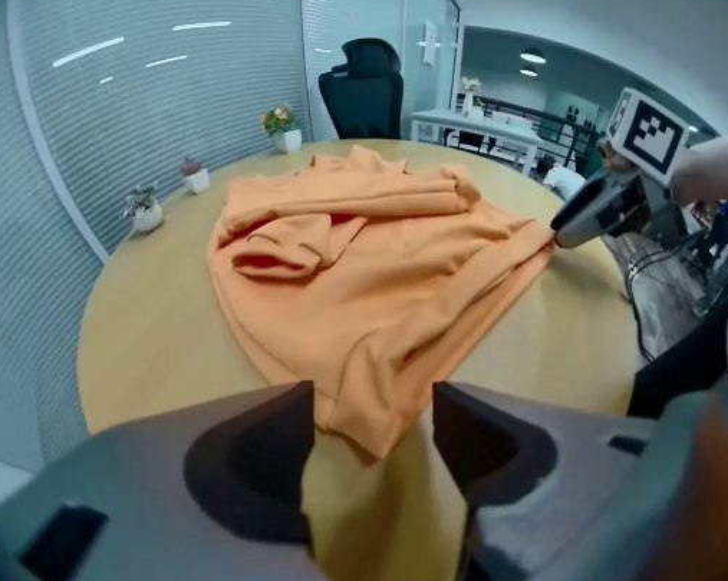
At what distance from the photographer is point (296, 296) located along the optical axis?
19.4 cm

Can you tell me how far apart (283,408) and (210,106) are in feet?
3.347

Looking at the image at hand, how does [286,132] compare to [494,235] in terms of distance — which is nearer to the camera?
[494,235]

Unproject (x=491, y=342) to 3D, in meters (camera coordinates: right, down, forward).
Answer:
(0.104, 0.044, 0.159)

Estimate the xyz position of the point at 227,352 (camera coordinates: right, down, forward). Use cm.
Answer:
(-11.4, 5.2, 16.4)

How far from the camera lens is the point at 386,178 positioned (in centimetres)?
32.8

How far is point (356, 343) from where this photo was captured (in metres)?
0.159

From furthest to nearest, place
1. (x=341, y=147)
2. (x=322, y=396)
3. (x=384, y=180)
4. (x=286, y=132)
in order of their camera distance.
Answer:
(x=341, y=147)
(x=286, y=132)
(x=384, y=180)
(x=322, y=396)

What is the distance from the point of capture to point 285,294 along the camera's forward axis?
0.195 metres

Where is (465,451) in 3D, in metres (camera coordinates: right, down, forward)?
(0.035, 0.058, 0.063)

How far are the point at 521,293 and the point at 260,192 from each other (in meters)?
0.399

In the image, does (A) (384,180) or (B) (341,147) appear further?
(B) (341,147)

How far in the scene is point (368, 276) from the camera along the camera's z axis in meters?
0.196

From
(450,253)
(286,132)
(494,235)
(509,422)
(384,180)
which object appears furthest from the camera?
(286,132)

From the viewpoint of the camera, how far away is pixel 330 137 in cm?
110.9

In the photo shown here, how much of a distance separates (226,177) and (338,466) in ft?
2.157

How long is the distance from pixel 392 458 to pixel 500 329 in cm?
13.2

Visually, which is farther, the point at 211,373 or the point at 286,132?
the point at 286,132

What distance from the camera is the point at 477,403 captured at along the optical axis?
6.3 centimetres

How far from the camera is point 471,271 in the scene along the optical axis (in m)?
0.193

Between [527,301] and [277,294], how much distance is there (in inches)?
9.55

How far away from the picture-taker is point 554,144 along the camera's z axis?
7.714 ft

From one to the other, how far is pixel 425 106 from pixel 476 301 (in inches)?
111.46
